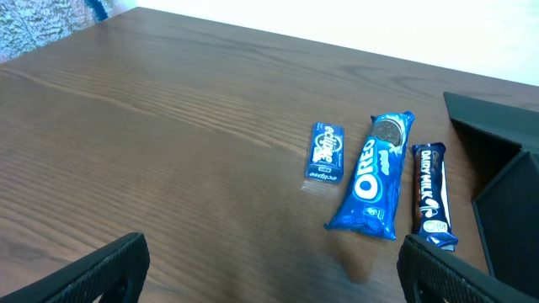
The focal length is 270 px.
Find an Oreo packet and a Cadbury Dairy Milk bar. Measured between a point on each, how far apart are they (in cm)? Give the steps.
Oreo packet: pixel (367, 210), depth ≈ 23.5 cm
Cadbury Dairy Milk bar: pixel (431, 205), depth ≈ 25.7 cm
Gap in the image plane ≈ 6.9 cm
Depth gap = 25.7 − 23.5 = 2.2 cm
Straight-line distance = √(gap in the image plane² + depth gap²) = √(6.9² + 2.2²) = 7.2 cm
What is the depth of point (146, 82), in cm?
41.9
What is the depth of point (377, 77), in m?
0.485
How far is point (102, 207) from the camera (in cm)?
25.8
